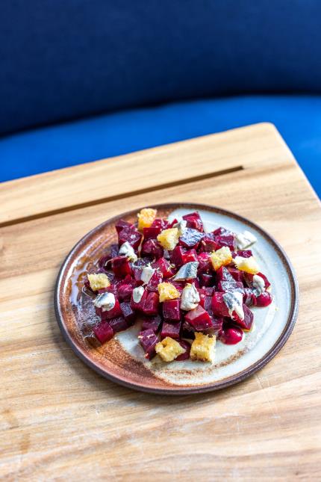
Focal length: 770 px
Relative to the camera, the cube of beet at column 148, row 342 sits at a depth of 66 cm.
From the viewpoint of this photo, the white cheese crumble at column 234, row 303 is 66 cm away.
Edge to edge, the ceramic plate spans 21 cm.
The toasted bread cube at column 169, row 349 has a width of 2 cm.
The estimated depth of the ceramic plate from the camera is 65 cm.
